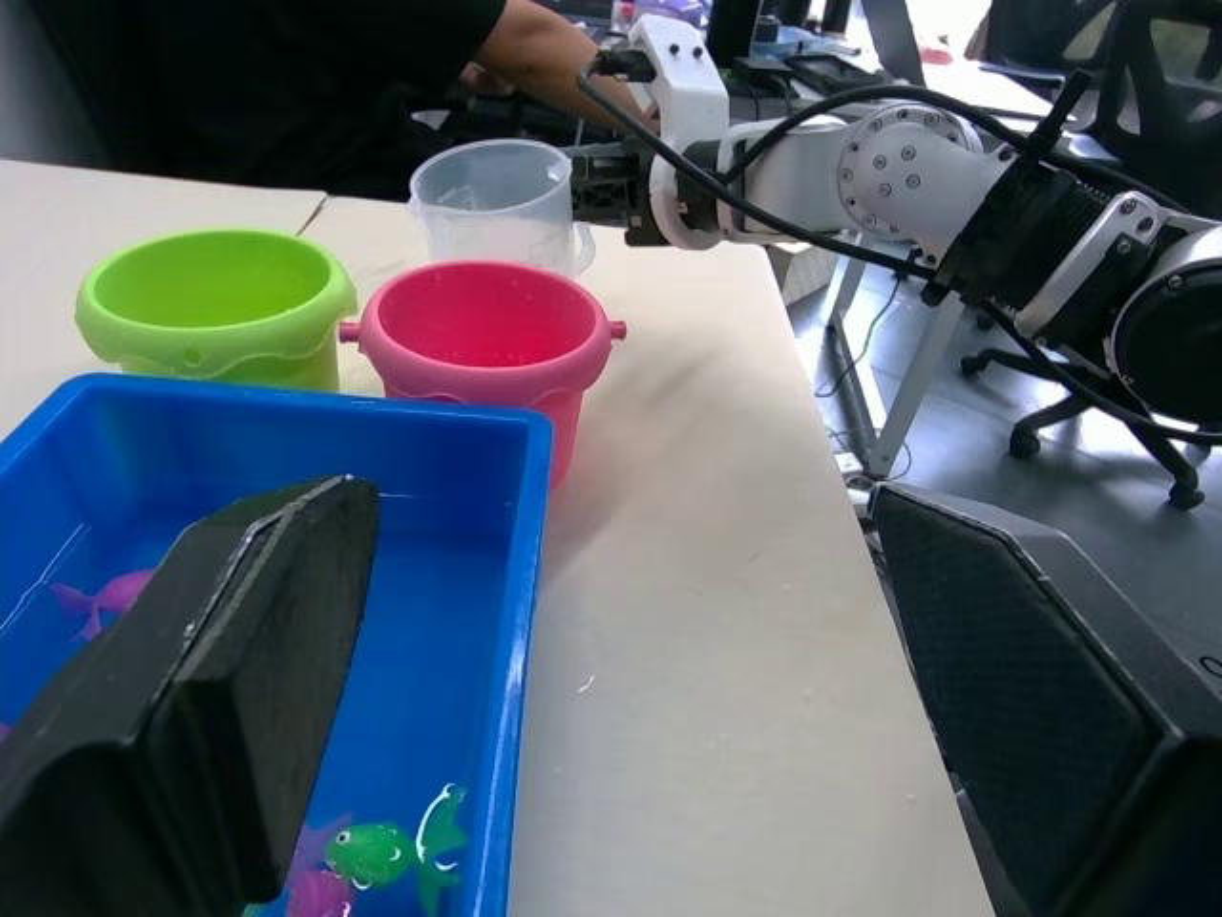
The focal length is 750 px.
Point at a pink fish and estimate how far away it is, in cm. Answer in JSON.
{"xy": [90, 606], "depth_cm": 28.8}
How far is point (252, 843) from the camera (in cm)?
6.3
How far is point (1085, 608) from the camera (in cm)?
6.4
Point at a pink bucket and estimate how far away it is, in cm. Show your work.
Location: (472, 333)
Opposite edges: (383, 286), (581, 393)
Size in pixels = sqrt((581 - 383)^2 + (393 - 286)^2) = 225 px
Real size ≈ 10.7 cm
Distance from the camera = focal length * real size / size in pixels = 750 * 10.7 / 225 = 35.7 cm
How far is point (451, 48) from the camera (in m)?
0.853
